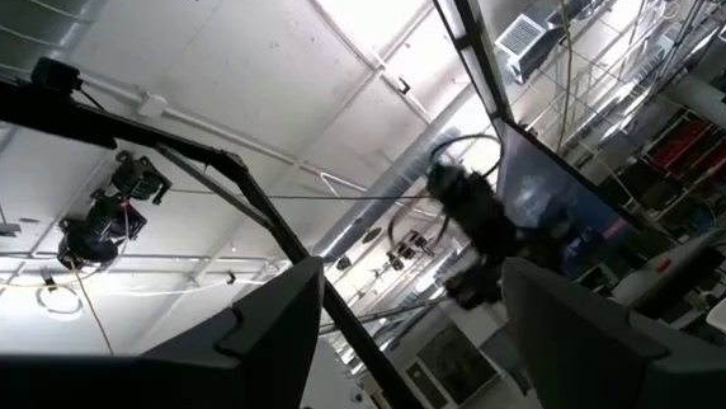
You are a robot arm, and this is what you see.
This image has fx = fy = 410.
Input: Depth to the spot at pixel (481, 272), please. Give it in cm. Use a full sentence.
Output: Seen from the camera, the spot at pixel (481, 272) lies at a depth of 50.7 centimeters.
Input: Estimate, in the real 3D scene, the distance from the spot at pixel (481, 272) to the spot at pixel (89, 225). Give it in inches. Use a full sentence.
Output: From the spot at pixel (481, 272) to the spot at pixel (89, 225) it is 105.8 inches.
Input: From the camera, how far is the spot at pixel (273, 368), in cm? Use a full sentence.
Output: The distance between the lens and the spot at pixel (273, 368) is 7.1 centimeters.
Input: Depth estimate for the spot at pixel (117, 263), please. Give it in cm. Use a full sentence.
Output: The camera sees the spot at pixel (117, 263) at a depth of 291.4 centimeters.
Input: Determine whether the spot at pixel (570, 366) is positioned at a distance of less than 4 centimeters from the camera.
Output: no
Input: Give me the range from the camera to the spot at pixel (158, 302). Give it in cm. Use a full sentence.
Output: The distance between the lens and the spot at pixel (158, 302) is 346.9 centimeters.
